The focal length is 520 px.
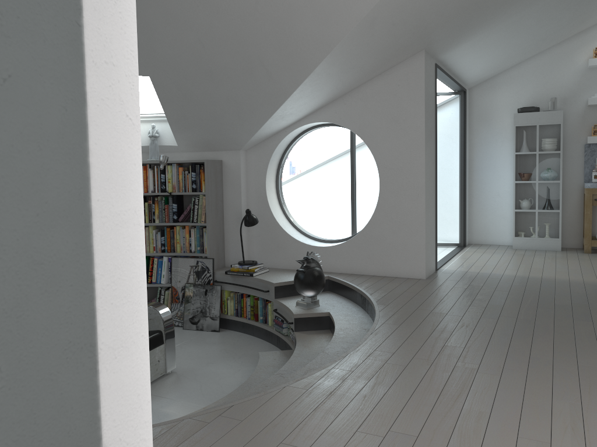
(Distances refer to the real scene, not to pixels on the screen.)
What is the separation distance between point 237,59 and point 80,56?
3955 millimetres

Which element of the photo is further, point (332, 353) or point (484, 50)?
point (484, 50)

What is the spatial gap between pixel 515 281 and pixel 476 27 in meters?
2.70

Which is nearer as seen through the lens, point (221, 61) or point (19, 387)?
point (19, 387)

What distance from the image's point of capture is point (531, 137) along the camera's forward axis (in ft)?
91.1

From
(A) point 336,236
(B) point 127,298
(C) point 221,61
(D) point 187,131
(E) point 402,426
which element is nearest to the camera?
(B) point 127,298

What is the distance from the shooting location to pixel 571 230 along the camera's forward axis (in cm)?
762

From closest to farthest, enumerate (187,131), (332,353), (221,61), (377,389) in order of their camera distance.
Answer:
(377,389) < (332,353) < (221,61) < (187,131)

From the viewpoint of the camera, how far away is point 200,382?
466 centimetres

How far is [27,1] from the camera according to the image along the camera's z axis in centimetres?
99

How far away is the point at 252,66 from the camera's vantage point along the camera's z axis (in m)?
4.94

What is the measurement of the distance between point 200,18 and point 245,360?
328cm

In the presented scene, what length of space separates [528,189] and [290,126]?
24985mm

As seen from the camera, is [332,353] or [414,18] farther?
[414,18]

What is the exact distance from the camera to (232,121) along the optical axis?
19.3 feet

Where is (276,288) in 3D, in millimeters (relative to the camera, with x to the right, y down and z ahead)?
(-236, 868, 5569)

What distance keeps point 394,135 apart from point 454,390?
3.41 m

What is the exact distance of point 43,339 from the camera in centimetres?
103

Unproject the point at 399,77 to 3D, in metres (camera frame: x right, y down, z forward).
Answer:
(1.09, -1.42, 5.58)

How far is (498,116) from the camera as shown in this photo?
26.1 feet

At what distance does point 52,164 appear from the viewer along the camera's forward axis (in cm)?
104

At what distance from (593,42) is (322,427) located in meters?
7.26

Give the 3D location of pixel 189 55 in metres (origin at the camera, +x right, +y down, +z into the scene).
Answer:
(-1.05, -1.48, 5.01)
